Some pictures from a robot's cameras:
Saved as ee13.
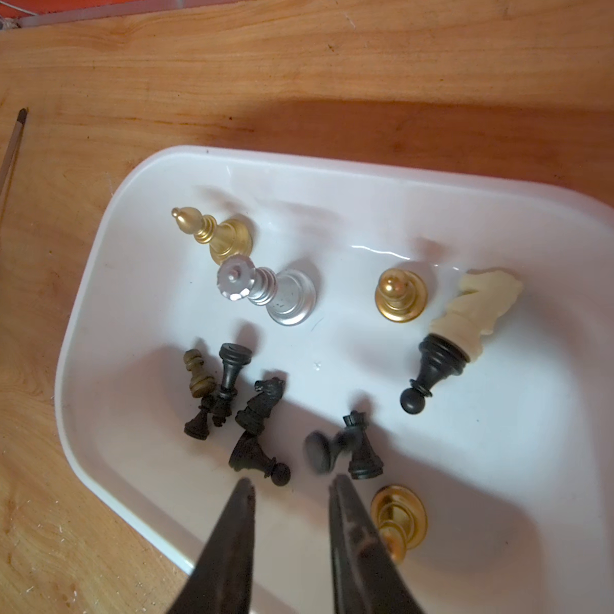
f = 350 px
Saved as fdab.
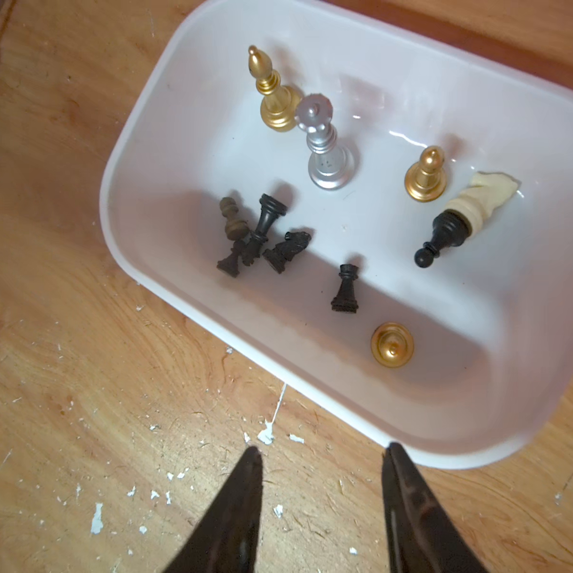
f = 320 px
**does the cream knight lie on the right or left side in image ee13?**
Right.

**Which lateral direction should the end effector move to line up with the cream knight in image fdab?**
Right.

